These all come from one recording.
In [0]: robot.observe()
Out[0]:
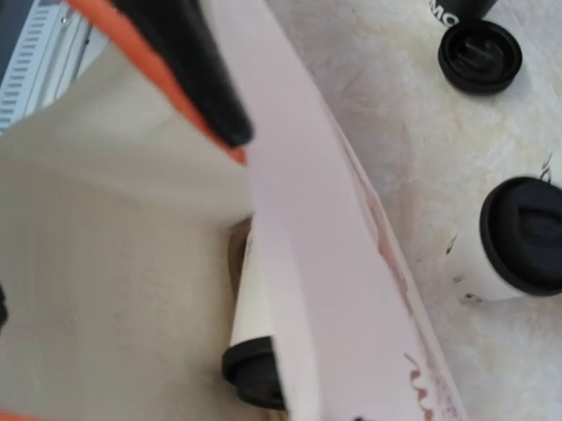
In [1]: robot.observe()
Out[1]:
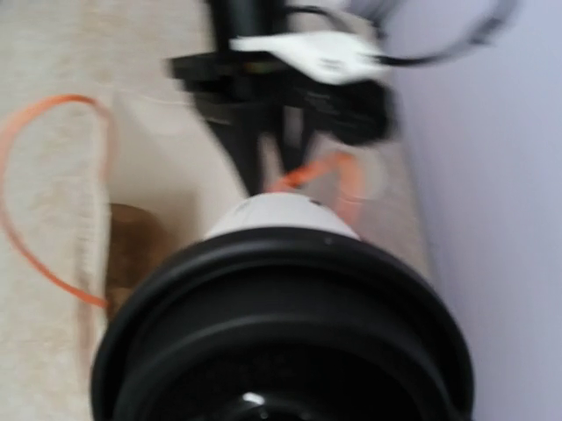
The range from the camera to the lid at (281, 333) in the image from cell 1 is seven centimetres.
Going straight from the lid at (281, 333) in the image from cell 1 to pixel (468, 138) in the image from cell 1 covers seventy-three centimetres.
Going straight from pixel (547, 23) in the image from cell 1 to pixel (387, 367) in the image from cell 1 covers seventy centimetres.
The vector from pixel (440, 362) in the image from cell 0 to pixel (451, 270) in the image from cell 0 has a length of eight centimetres.
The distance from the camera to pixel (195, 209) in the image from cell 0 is thirty-three centimetres.
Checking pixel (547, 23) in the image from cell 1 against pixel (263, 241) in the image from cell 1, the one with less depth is pixel (263, 241) in the image from cell 1.
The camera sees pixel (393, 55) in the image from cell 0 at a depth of forty-eight centimetres.
